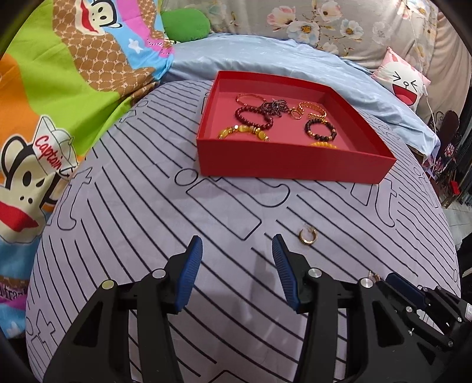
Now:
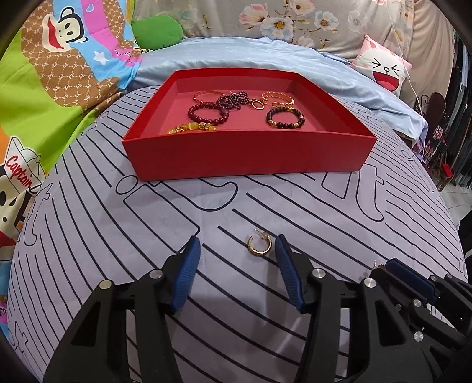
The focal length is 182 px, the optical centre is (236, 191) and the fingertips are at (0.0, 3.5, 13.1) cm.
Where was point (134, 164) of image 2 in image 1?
[202, 161]
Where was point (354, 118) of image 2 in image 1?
[380, 139]
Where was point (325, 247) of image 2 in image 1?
[353, 243]
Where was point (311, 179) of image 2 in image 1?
[343, 188]
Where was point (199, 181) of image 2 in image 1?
[257, 180]
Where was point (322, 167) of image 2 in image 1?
[352, 179]
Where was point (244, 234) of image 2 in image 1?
[296, 228]
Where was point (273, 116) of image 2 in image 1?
[310, 127]
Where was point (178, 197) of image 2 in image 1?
[242, 193]
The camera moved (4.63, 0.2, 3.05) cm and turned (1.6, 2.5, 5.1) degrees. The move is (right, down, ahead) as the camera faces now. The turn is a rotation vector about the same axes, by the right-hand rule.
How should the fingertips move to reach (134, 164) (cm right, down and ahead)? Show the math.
In image 1: (202, 161)
Lens distortion: too large to triangulate
Estimated depth ~ 13.9 cm
Right of the camera ~ -8.8 cm
Down from the camera ~ -2.3 cm
From the fingertips = (right, down, depth) - fingertips = (-8.8, -2.3, 13.9) - (0.0, 3.5, 13.1) = (-8.8, -5.8, 0.8) cm
Would closing now pinch that exact spot? no
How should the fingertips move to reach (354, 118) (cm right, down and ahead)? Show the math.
In image 1: (380, 139)
Lens distortion: too large to triangulate
Estimated depth ~ 16.8 cm
Right of the camera ~ 13.9 cm
Down from the camera ~ -8.6 cm
From the fingertips = (right, down, depth) - fingertips = (13.9, -8.6, 16.8) - (0.0, 3.5, 13.1) = (13.9, -12.1, 3.7) cm
Would closing now pinch that exact spot? no
